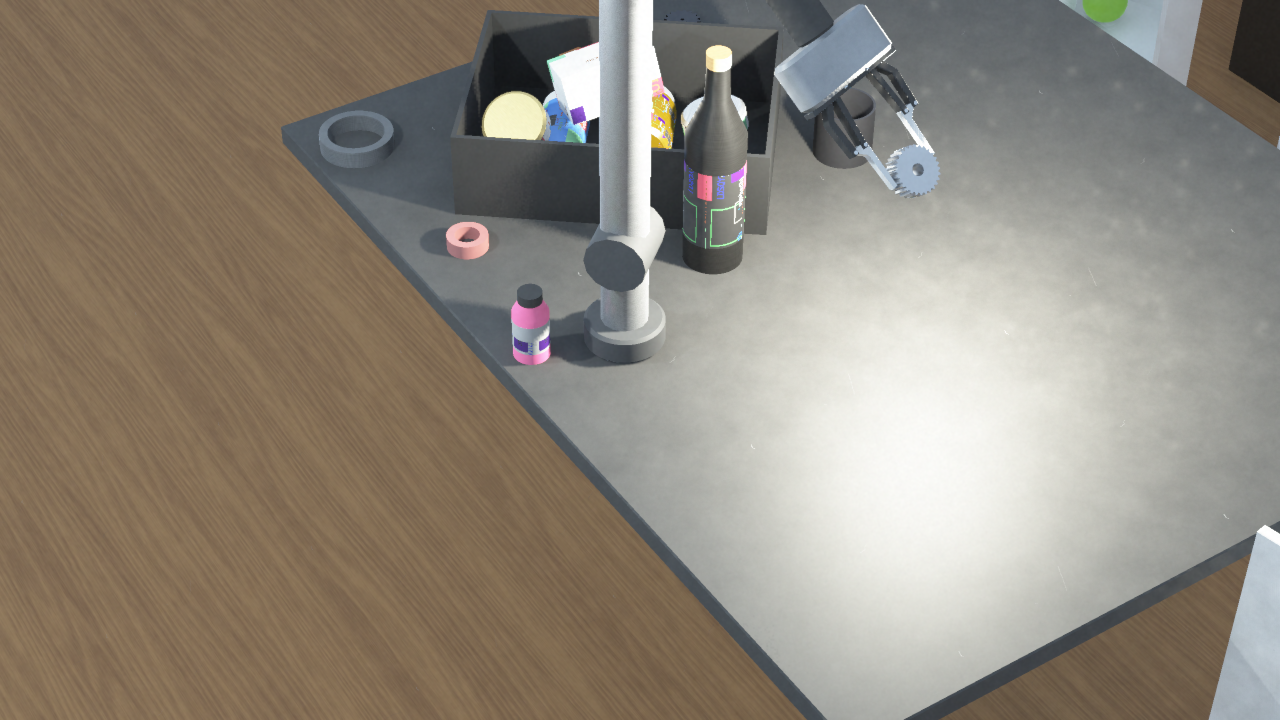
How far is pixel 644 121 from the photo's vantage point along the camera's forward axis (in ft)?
8.150

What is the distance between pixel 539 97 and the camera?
10.155 feet

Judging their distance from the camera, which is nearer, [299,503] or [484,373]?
[299,503]

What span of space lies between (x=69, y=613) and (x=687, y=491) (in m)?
1.524

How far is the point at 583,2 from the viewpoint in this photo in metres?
5.069

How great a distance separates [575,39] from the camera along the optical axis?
10.022 feet

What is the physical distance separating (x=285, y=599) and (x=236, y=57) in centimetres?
163.0

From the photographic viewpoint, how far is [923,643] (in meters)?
2.342

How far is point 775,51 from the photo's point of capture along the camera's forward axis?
9.954 feet

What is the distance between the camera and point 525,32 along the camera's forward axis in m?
3.056

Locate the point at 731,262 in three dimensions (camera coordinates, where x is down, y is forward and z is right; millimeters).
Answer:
(-121, 2804, 114)

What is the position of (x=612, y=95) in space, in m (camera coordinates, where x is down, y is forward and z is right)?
(-0.287, 2.455, -0.030)

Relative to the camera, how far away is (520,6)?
16.585 ft

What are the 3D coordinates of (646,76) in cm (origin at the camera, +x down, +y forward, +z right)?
(-30.7, 244.7, 0.7)

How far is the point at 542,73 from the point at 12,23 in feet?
7.548

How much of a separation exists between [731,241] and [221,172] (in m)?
2.046

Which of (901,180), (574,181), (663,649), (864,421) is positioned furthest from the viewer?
(663,649)

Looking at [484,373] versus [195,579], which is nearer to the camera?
[195,579]

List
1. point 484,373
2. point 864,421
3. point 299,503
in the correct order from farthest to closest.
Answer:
point 484,373 > point 299,503 > point 864,421

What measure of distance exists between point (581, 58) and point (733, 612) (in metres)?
0.861

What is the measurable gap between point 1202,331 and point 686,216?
0.640 metres

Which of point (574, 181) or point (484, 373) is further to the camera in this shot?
point (484, 373)

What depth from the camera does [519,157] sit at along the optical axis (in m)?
2.829
